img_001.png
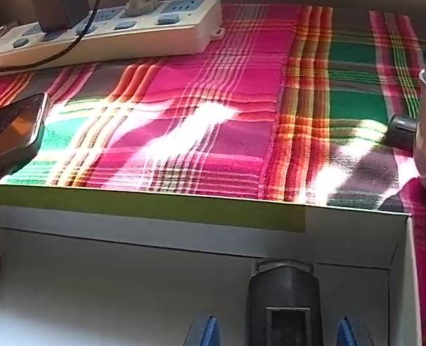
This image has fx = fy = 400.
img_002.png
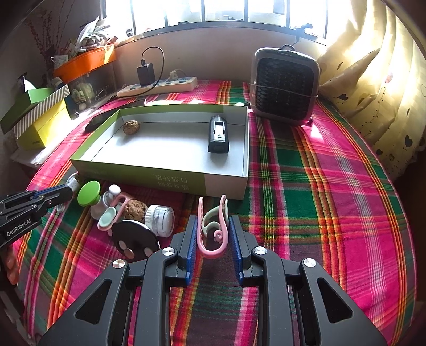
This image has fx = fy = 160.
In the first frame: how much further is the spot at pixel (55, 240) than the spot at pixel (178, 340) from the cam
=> 4.6 centimeters
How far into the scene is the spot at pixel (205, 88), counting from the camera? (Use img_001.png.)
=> 27.0 centimeters
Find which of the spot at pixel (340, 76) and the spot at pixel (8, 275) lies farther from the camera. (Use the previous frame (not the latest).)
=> the spot at pixel (340, 76)
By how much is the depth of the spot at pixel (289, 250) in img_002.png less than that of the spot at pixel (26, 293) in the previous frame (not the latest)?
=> 4.4 centimeters
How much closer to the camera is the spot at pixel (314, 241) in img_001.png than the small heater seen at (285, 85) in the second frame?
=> 6.6 centimeters
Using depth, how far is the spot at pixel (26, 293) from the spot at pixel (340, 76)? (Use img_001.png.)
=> 23.8 centimeters
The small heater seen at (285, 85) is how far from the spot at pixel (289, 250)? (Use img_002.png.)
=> 23.3 centimeters
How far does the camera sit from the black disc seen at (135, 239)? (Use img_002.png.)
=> 11.4 centimeters
